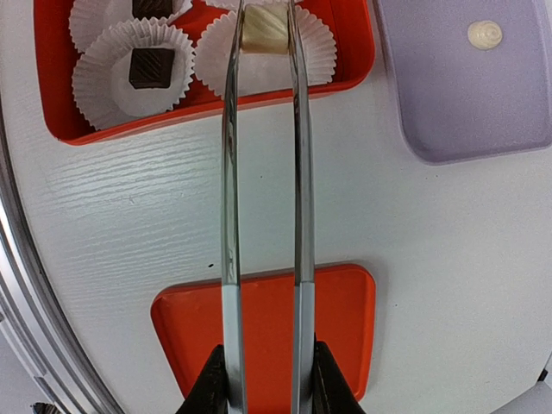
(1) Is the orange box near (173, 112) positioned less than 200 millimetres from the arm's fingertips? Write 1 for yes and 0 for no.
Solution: 1
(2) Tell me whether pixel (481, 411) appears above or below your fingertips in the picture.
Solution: below
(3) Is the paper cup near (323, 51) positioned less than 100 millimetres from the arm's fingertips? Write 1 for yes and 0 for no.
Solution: 0
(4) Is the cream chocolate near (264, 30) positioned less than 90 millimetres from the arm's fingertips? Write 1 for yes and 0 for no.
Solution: 0
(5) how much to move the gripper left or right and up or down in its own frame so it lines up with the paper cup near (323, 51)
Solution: 35 millimetres right / 101 millimetres up
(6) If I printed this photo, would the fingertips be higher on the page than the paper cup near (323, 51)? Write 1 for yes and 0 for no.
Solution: 0
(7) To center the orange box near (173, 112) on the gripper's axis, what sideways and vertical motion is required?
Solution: 46 millimetres left / 70 millimetres up
